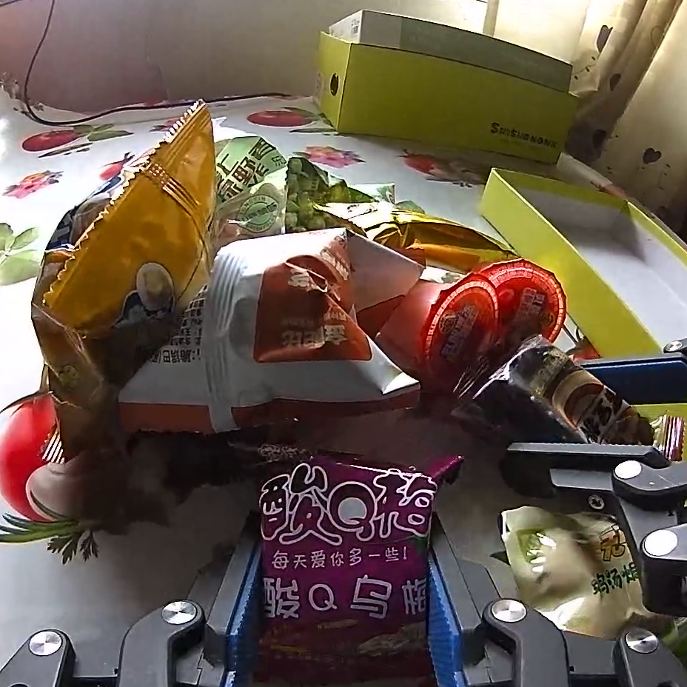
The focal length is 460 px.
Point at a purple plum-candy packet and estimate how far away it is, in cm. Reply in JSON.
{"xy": [346, 529], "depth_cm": 9.7}
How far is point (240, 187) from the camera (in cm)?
20.1
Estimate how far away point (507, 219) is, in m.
0.26
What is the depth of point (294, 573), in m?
0.10
